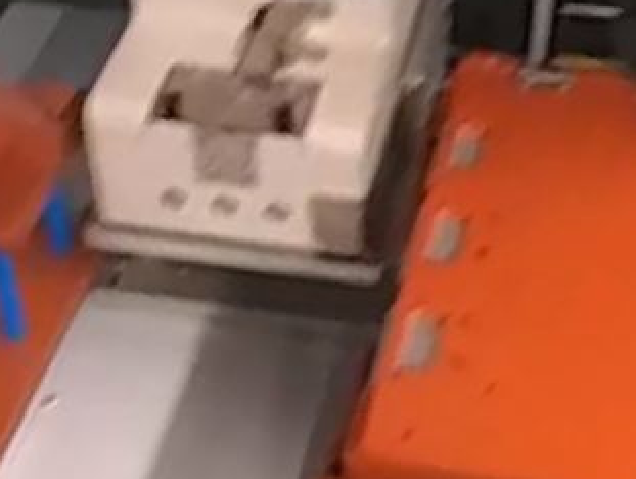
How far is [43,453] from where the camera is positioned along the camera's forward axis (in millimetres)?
672

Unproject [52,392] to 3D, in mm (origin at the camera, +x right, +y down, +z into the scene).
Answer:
(-137, 79, 704)

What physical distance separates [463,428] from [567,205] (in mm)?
127

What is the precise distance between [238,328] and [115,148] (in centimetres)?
15.9

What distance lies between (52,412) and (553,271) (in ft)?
0.972

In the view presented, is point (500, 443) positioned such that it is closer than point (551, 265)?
Yes

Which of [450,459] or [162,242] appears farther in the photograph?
[162,242]

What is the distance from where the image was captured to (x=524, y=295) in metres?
0.512

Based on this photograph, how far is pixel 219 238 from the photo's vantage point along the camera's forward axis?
64.5 cm

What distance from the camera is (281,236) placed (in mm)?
637

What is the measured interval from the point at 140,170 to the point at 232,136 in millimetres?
50

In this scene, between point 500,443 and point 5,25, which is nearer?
point 500,443

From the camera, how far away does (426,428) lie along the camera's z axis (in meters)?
0.467

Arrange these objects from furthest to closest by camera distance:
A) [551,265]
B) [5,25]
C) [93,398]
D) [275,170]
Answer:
[5,25] → [93,398] → [275,170] → [551,265]

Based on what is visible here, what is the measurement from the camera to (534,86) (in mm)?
612

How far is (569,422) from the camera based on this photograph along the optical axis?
1.546 feet

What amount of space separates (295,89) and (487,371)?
7.56 inches

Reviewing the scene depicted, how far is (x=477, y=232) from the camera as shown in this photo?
541 millimetres

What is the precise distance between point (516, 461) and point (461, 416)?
0.025 metres

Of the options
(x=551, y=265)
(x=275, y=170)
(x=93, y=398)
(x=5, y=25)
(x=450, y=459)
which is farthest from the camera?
(x=5, y=25)

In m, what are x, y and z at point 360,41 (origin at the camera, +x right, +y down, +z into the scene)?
(0.020, -0.091, 0.638)

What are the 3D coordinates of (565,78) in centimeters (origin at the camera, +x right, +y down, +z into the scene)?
(11.2, -7.2, 61.4)

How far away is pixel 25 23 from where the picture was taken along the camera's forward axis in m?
0.923
